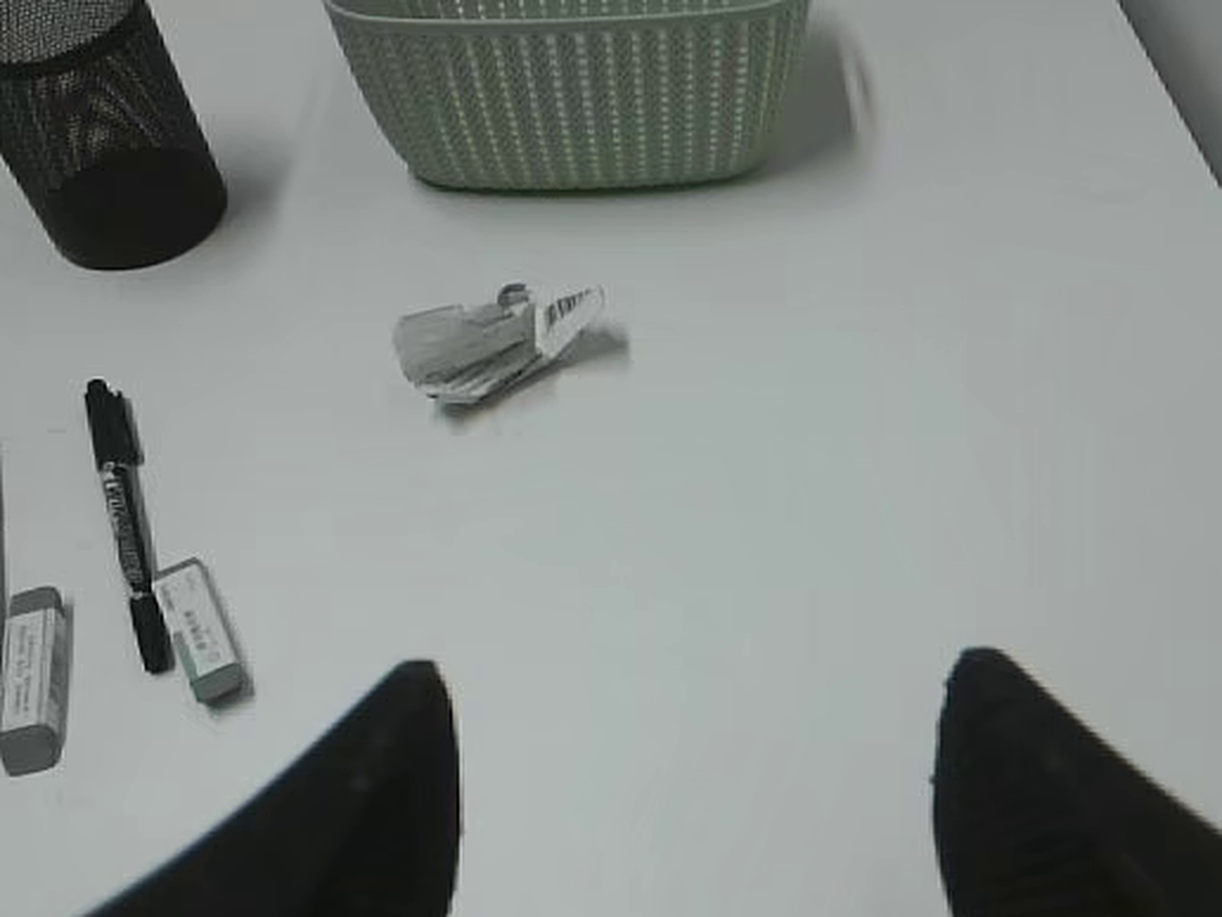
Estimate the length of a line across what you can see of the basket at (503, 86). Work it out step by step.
Actual span ≈ 16.6 cm
Edge pixels: (361, 85), (785, 85)
Apparent span = 785 - 361 = 424 px
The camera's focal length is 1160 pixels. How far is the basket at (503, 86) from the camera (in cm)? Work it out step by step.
Depth = focal length · actual span / apparent span = 1160 · 16.6 / 424 = 45.4 cm
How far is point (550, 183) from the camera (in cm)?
49.4
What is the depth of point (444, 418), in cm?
42.9
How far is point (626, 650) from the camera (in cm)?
36.9
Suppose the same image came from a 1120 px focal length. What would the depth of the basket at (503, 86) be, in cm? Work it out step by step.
Depth = focal length · actual span / apparent span = 1120 · 16.6 / 424 = 43.8 cm
